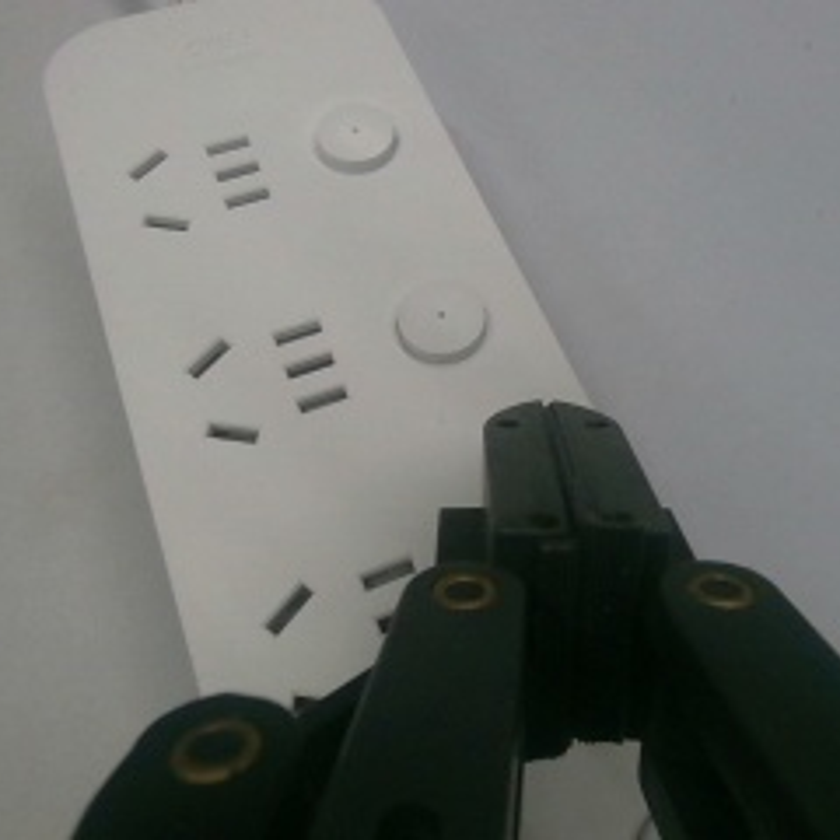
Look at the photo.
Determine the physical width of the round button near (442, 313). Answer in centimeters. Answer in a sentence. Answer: Edge to edge, the round button near (442, 313) spans 1.4 cm.
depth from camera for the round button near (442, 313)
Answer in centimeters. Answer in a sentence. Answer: From where the picture was taken, the round button near (442, 313) is about 12.4 cm away.
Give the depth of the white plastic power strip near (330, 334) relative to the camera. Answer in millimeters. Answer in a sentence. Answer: The camera sees the white plastic power strip near (330, 334) at a depth of 122 mm.
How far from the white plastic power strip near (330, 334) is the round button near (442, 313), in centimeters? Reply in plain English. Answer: Straight-line distance, the round button near (442, 313) to the white plastic power strip near (330, 334): 1.8 cm.
